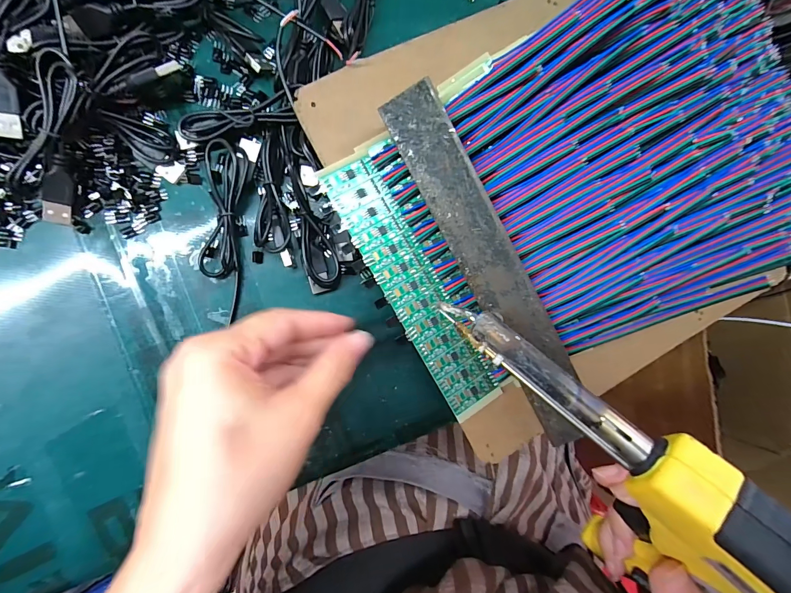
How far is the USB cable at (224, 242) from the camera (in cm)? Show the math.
Edges: (239, 146), (229, 324)
Physical span ≈ 10.8 cm
Span in pixels = √((239 - 229)² + (324 - 146)²) = 178 px
Focal length ≈ 360 px
Depth = focal length × physical span / span in pixels = 360 × 10.8 / 178 = 21.8 cm
